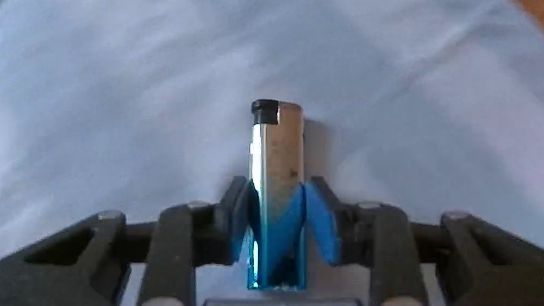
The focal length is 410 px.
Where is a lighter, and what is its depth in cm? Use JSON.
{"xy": [276, 238], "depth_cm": 12.8}
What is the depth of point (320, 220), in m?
0.112
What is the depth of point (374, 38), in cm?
21.3
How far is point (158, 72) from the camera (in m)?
0.188
